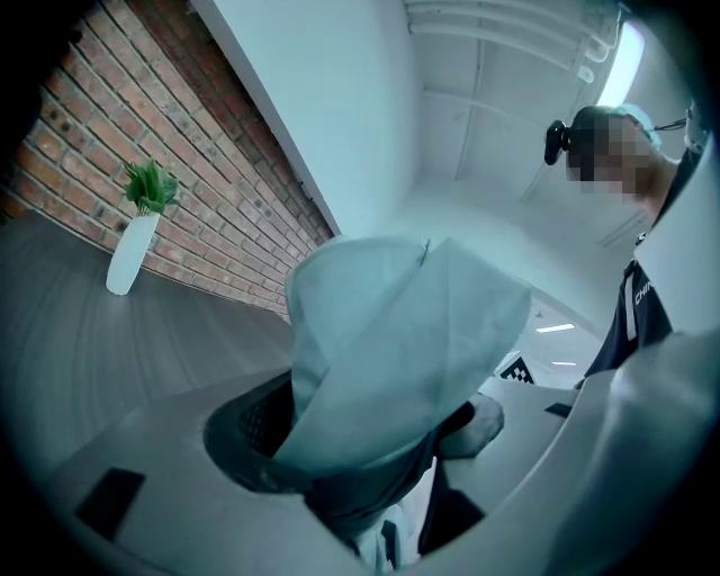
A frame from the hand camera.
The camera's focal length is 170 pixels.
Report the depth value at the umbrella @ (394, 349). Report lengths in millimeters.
Along the camera's viewing axis, the umbrella @ (394, 349) is 71mm out.
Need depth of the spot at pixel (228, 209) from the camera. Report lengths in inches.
The distance from the camera to the spot at pixel (228, 209) is 21.5in.
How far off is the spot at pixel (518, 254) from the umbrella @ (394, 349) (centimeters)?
The distance separating the umbrella @ (394, 349) and the spot at pixel (518, 254) is roughly 218.7cm.
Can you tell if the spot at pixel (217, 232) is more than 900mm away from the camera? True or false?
False.
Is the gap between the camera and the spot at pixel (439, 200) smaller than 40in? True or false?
False.
